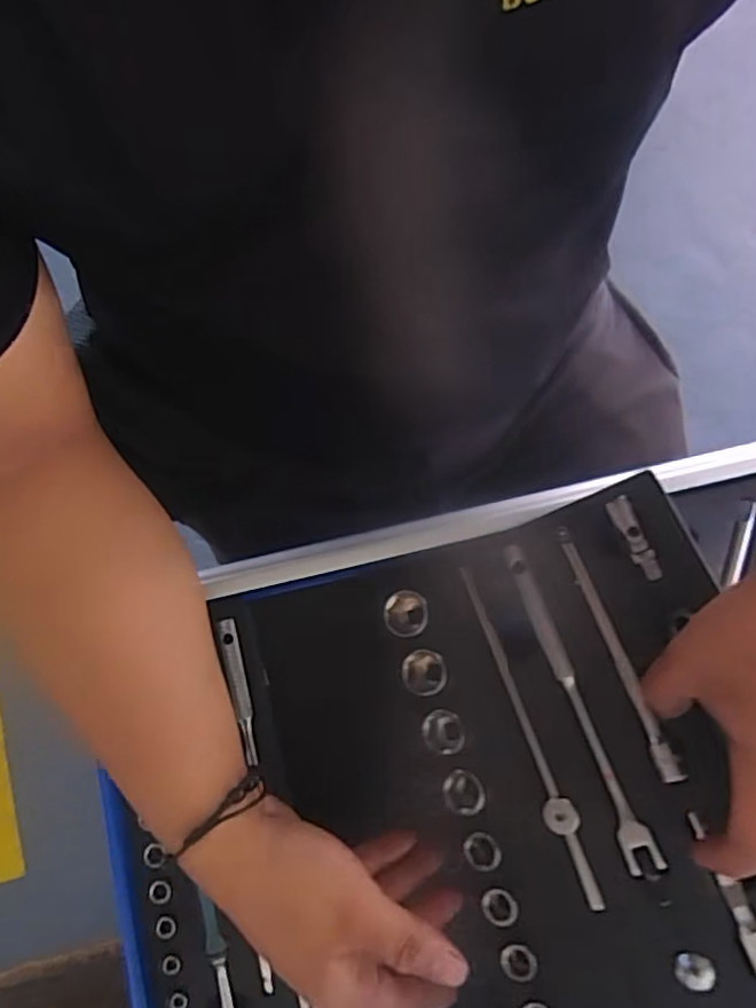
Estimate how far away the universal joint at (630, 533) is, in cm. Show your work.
Opposite edges: (613, 499), (656, 581)
Actual span ~ 5.3 cm
Span in pixels = sqrt((656 - 613)**2 + (581 - 499)**2) = 93 px
Focal length ~ 680 px
Distance = focal length * actual span / span in pixels = 680 * 5.3 / 93 = 38.8 cm
